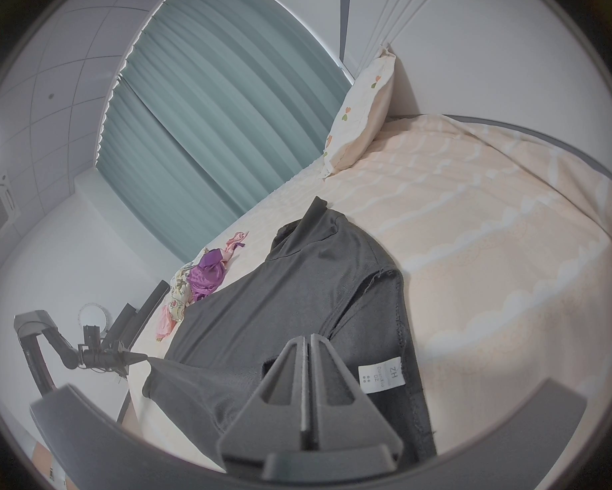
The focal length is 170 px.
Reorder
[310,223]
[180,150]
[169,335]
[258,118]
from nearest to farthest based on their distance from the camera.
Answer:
[310,223], [169,335], [258,118], [180,150]

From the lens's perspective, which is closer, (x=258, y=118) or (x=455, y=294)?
(x=455, y=294)

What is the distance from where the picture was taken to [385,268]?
0.146 meters

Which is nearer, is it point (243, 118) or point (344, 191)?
point (344, 191)

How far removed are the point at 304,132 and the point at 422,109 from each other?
113.2cm

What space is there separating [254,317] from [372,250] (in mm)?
188

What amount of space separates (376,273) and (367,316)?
0.039m

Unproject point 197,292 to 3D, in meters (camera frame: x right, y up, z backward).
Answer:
(-0.340, -0.148, -0.476)

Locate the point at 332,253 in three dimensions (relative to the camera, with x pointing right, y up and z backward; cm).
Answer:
(3.4, -1.1, -22.8)

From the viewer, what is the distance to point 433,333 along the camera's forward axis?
9.5cm

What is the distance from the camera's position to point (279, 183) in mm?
1564

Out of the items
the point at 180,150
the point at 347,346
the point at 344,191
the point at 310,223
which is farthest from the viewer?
the point at 180,150

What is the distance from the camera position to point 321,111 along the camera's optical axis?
3.854ft

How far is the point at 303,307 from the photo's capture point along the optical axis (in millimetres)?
194

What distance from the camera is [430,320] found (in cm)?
10.4

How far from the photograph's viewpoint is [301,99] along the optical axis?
1123 mm

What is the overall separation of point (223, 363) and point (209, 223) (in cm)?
200.2

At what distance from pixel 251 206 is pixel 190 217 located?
33.43 inches

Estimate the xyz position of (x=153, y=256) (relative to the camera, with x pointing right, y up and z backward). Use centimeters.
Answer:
(-242.8, -16.6, -217.1)

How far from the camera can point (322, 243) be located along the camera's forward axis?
0.256 metres

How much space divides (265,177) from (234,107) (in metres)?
0.683

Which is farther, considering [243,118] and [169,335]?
[243,118]

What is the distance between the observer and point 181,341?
13.33 inches
